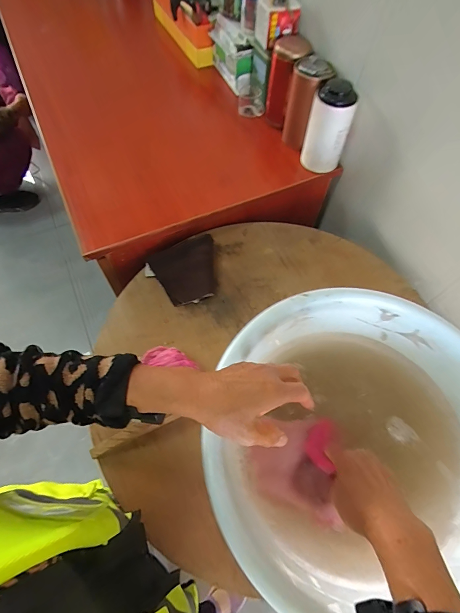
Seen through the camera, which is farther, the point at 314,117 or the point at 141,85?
the point at 141,85

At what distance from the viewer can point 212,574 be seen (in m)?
0.44

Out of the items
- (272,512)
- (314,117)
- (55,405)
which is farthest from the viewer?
(314,117)

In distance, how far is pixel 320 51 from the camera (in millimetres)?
704

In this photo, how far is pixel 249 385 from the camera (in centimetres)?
31.5

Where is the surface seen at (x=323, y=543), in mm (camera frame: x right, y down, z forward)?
(120, 303, 413)

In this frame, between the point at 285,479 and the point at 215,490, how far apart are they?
13.2 centimetres

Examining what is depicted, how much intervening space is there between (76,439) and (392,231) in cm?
125.8

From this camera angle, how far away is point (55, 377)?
0.28 m

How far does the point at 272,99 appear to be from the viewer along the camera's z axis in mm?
782

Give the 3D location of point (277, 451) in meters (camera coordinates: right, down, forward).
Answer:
(0.068, 0.208, 0.464)

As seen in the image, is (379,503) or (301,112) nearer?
(379,503)

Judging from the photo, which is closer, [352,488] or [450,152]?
[352,488]

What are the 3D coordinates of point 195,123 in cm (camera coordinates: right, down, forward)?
(-12.2, -65.4, 115.6)

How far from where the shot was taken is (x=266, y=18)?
68.4cm

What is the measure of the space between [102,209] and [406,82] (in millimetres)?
1149

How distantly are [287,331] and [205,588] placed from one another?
91.7 centimetres

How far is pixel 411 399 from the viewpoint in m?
0.48

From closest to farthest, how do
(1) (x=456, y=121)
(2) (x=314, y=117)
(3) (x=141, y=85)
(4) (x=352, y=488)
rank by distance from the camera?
(4) (x=352, y=488) < (1) (x=456, y=121) < (2) (x=314, y=117) < (3) (x=141, y=85)

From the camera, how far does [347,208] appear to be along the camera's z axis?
30.95 inches

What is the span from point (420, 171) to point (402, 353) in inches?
14.95

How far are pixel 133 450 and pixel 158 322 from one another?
22.1cm

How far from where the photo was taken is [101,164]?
120.4cm
